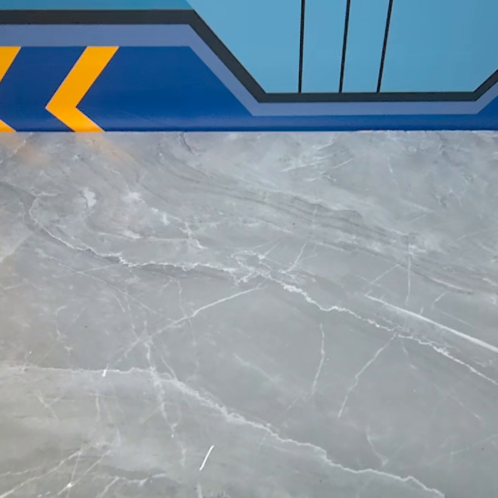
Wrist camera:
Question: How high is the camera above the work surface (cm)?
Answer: 19.0 centimetres

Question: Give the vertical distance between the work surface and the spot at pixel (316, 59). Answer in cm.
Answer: 4.2 centimetres

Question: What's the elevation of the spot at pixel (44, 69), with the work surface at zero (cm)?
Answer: 3.3 centimetres

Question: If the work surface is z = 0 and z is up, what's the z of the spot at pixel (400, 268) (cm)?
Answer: 0.0 centimetres

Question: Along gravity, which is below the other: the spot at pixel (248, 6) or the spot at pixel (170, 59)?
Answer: The spot at pixel (170, 59)

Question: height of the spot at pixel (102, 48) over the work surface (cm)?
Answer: 5.0 centimetres

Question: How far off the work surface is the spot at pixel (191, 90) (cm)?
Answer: 1.7 centimetres

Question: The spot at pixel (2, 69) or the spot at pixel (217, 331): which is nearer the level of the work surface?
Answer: The spot at pixel (217, 331)

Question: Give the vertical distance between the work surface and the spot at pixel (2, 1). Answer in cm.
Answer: 8.2 centimetres

